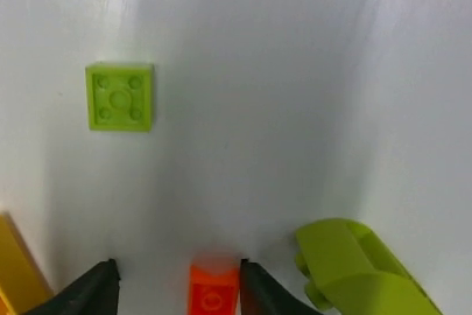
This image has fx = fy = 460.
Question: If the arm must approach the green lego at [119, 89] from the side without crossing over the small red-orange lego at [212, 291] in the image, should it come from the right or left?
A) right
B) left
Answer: B)

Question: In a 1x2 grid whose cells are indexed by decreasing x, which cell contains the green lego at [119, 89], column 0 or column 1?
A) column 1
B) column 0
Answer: A)

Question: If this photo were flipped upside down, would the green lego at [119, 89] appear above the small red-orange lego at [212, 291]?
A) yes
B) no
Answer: B)

